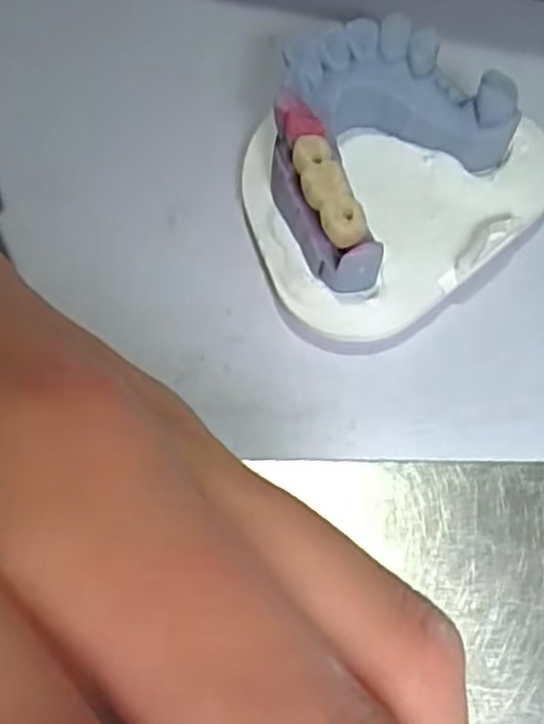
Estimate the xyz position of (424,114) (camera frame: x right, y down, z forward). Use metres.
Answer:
(0.037, -0.059, 0.169)

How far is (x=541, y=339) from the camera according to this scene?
6.51 inches

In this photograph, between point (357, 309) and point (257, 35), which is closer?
point (357, 309)

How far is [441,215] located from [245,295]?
0.050 metres

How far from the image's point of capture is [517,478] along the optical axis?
153mm

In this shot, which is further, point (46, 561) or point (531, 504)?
point (531, 504)

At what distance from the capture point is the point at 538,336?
165 millimetres

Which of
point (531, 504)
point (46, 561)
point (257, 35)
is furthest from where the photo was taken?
point (257, 35)

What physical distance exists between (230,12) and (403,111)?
2.80 inches

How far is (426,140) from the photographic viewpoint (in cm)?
17.3

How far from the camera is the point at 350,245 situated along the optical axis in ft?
0.498

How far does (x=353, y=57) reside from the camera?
166 millimetres

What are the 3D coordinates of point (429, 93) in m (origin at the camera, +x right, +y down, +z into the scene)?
(0.037, -0.063, 0.167)

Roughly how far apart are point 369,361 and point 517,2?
0.117 m

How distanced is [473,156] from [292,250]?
49 mm

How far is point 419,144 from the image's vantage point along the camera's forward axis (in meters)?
0.175

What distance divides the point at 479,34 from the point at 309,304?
3.86 inches

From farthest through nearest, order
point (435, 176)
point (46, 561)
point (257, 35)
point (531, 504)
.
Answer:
1. point (257, 35)
2. point (435, 176)
3. point (531, 504)
4. point (46, 561)

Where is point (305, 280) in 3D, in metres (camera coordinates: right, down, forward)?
(0.008, -0.019, 0.165)

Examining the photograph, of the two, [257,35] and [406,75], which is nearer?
[406,75]

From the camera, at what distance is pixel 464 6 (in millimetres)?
202

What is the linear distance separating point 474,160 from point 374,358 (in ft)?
0.178

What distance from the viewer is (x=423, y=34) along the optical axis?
0.161 metres
